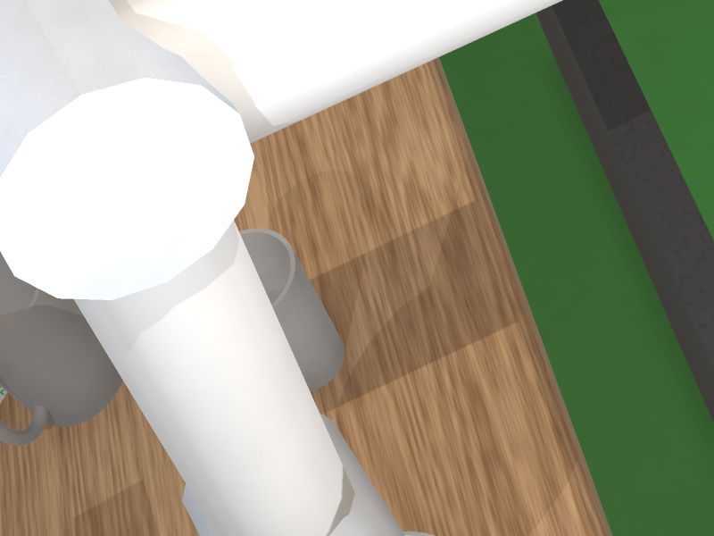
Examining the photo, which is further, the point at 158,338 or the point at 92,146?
the point at 158,338

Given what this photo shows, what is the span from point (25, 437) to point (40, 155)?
0.567 metres

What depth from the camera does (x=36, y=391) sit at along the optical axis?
976 mm

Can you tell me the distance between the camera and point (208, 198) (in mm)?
478

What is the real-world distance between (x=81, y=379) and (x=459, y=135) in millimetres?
304

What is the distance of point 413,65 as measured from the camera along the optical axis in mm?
486

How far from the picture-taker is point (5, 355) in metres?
0.939

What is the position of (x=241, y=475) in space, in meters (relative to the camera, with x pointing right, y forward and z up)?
(-0.047, 0.607, -0.085)

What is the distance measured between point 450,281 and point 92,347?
0.793 feet

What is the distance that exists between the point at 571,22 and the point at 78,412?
1.584ft

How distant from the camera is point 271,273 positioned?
36.82 inches

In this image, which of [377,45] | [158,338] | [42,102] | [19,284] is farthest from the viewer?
[19,284]

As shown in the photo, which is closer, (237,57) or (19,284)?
(237,57)

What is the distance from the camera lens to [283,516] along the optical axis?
2.084ft

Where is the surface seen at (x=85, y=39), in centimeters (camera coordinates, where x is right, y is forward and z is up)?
(-8.2, 44.8, 6.9)

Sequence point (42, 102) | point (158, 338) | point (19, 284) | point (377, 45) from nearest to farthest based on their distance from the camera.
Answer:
point (42, 102)
point (377, 45)
point (158, 338)
point (19, 284)

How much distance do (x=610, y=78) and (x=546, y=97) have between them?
5.108 feet

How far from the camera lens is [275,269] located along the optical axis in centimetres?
93.1

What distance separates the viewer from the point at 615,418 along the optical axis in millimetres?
1864

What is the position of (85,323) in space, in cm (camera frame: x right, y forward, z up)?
(-18.0, 98.3, -3.7)

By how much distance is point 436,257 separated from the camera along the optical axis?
0.973 metres

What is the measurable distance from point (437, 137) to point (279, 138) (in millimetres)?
126
